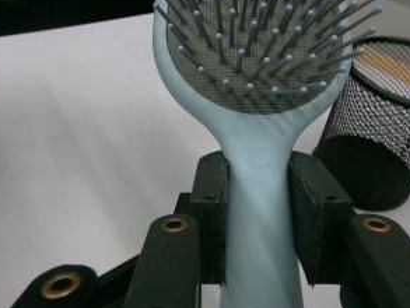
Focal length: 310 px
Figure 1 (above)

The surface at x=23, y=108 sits 12 inches from the camera.
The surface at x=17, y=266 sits 8 inches from the camera.
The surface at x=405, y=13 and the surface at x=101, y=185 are 57 inches apart.
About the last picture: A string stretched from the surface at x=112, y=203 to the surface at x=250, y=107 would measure 7 inches.
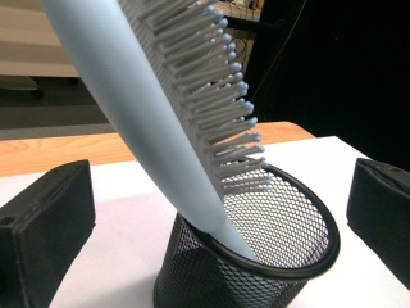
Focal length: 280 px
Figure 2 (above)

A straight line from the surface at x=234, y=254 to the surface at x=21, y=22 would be 50 inches long.
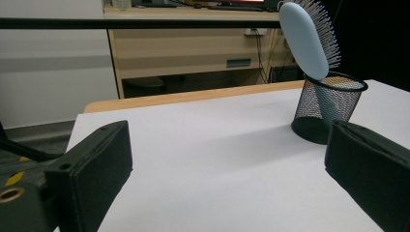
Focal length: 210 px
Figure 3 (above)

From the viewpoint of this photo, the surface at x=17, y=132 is 50 inches away.
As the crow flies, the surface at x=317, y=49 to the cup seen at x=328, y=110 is 4 inches.
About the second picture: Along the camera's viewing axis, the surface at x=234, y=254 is 5 inches out.
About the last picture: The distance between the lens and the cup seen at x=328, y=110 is 12 inches.
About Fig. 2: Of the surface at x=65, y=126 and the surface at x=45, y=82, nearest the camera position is the surface at x=65, y=126.
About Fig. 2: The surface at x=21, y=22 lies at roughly 40 inches from the camera.
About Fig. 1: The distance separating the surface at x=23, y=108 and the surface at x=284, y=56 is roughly 12 inches.
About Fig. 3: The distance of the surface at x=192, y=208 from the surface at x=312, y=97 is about 9 inches.
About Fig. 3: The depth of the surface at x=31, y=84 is 46 inches.
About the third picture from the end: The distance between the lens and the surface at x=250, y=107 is 3 inches.
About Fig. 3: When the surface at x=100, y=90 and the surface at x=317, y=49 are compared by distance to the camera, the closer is the surface at x=317, y=49.
